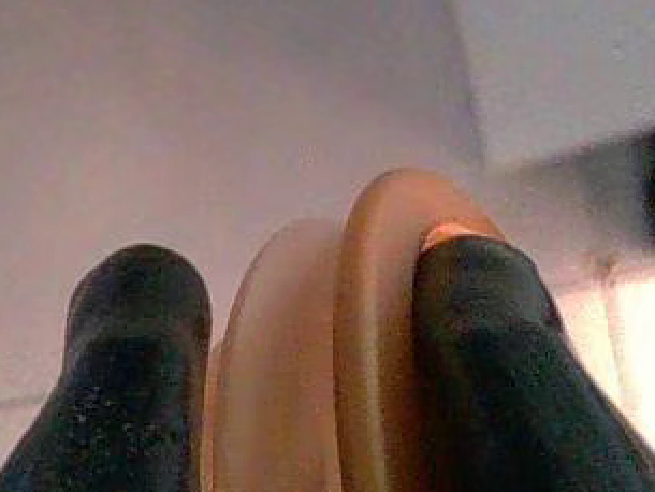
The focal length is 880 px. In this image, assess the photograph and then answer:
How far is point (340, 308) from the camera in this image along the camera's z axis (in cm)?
9.1

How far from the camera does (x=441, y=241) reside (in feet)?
0.354

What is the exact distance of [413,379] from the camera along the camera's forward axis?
0.085 metres

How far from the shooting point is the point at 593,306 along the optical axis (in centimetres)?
85.5

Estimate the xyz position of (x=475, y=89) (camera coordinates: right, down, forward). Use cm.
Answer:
(13.5, -14.5, 83.1)

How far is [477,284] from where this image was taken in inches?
3.64

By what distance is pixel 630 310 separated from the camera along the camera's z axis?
0.865 m

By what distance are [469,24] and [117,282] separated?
2.541 ft

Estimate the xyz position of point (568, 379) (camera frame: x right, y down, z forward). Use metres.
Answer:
(0.020, 0.011, 0.075)

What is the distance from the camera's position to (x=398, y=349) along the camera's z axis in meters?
0.087

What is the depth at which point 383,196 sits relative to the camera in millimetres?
110
